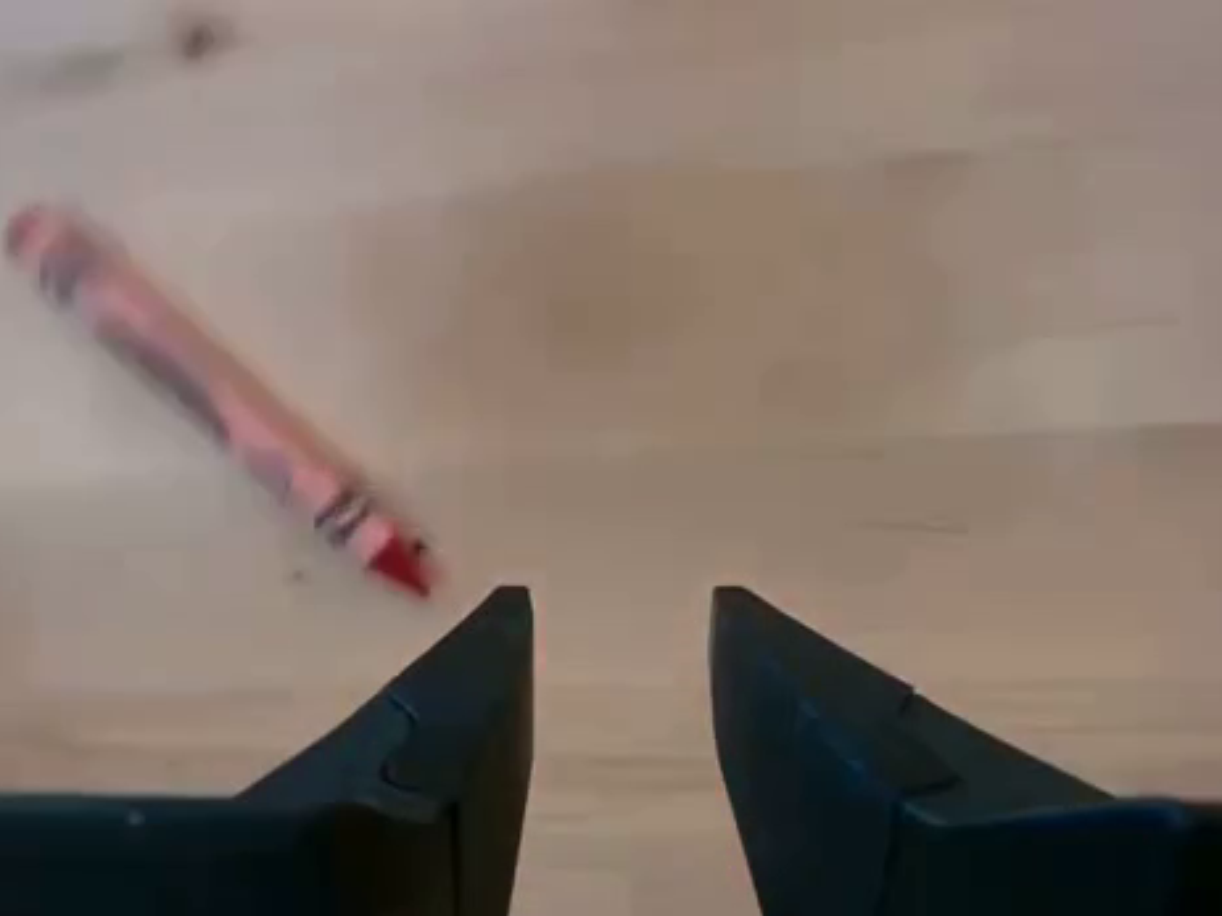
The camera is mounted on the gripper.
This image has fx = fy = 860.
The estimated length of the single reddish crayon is 96 mm.
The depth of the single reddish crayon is 152 mm.
